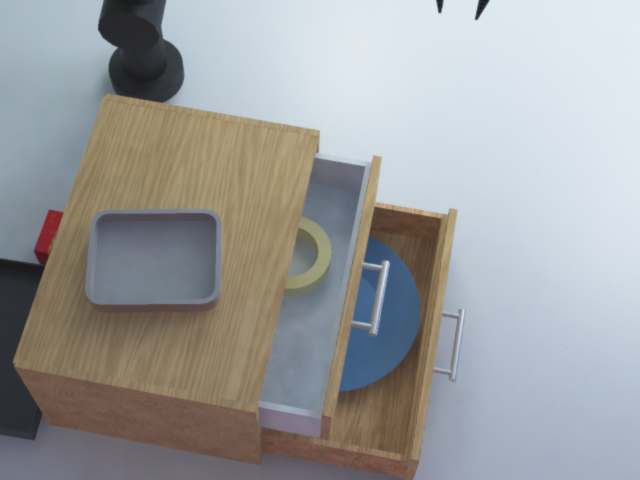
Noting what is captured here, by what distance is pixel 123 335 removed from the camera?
4.423 feet

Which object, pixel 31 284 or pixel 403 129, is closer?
pixel 31 284

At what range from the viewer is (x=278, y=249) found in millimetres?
1407

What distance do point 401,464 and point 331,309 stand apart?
0.222 m

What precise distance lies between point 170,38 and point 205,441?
71.1cm

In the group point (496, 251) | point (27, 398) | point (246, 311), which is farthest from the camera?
point (496, 251)

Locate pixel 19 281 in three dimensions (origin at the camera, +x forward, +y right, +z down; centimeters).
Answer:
(161.5, -43.7, 6.0)

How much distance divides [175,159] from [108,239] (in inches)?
5.67

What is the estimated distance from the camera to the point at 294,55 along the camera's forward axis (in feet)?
5.964

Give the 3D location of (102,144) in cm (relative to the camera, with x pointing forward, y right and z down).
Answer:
(147.4, -28.8, -12.7)

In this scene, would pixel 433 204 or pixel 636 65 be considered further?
pixel 636 65

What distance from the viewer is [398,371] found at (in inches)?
61.13

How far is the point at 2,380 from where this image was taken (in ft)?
5.067

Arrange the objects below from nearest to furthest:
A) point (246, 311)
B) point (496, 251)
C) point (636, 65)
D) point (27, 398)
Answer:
1. point (246, 311)
2. point (27, 398)
3. point (496, 251)
4. point (636, 65)

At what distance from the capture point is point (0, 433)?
1.505 m

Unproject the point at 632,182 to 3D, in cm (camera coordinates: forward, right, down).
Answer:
(172.0, 48.4, -8.9)

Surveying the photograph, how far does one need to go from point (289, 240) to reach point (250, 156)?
13.6 centimetres

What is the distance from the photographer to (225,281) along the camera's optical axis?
1.385 metres

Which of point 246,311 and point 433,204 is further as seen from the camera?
point 433,204

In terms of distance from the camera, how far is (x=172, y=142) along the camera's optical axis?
58.17 inches

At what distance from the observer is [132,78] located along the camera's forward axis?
5.729ft

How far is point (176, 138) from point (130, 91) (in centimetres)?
29.3

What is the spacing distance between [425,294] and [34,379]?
22.40 inches
